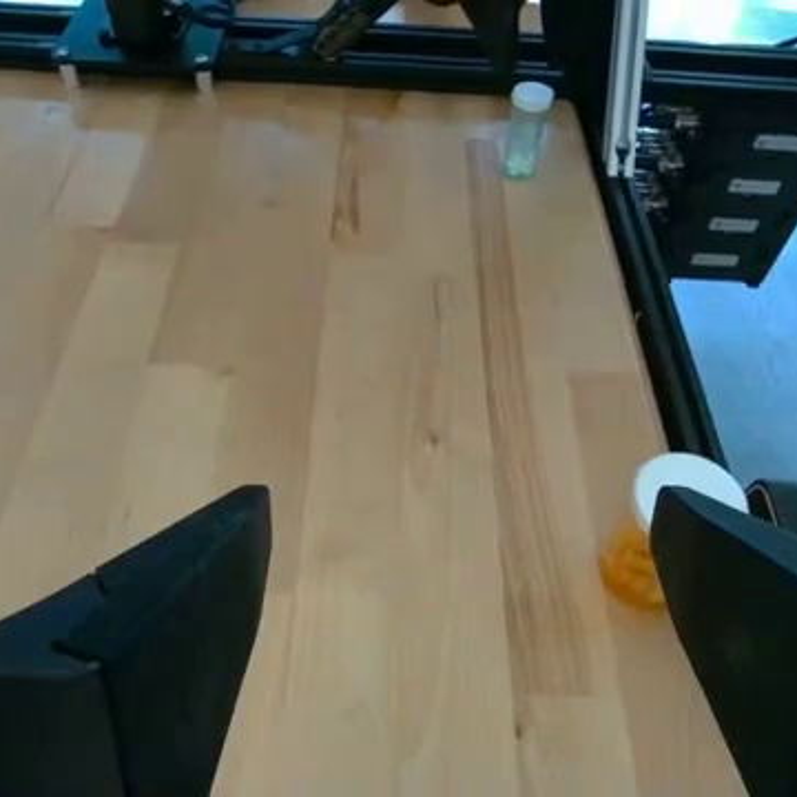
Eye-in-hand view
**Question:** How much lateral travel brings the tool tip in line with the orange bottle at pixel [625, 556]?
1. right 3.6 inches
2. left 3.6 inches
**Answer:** 1. right 3.6 inches

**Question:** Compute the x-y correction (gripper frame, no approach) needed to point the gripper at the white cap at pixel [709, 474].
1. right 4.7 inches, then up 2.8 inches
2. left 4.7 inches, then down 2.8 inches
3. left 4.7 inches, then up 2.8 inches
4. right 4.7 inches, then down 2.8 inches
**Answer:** 4. right 4.7 inches, then down 2.8 inches

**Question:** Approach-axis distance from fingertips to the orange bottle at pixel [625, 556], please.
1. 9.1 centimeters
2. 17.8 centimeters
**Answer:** 2. 17.8 centimeters

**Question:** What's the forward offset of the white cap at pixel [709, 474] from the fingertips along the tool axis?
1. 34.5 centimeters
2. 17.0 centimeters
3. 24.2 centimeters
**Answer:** 2. 17.0 centimeters

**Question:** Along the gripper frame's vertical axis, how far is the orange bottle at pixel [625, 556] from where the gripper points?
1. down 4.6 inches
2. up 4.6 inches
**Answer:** 1. down 4.6 inches

